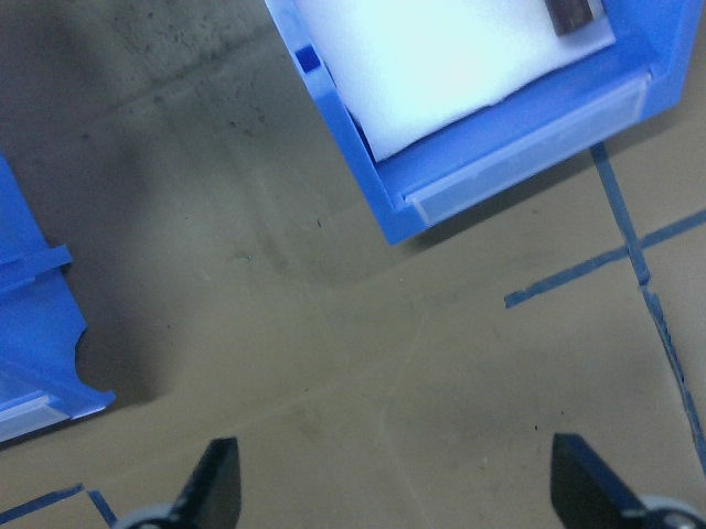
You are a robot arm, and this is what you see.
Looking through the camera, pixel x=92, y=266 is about 0.38 meters away.
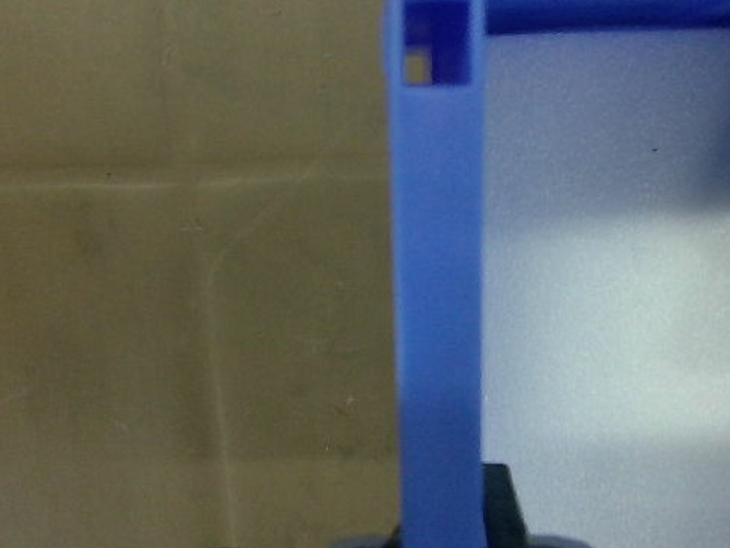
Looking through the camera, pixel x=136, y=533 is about 0.38 meters away.
